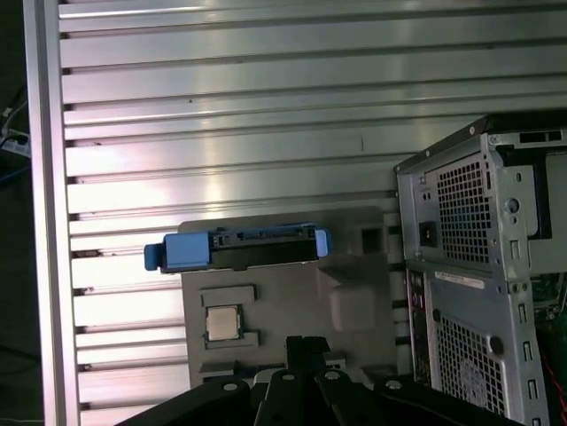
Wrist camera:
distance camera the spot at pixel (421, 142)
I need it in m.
0.386 m
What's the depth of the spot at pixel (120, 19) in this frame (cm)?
38.5 cm
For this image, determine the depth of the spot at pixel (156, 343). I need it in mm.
371 mm
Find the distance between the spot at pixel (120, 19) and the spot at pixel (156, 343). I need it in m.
0.356 m
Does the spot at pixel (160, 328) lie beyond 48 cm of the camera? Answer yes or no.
no
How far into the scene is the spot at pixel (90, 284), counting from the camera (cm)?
37.2 cm
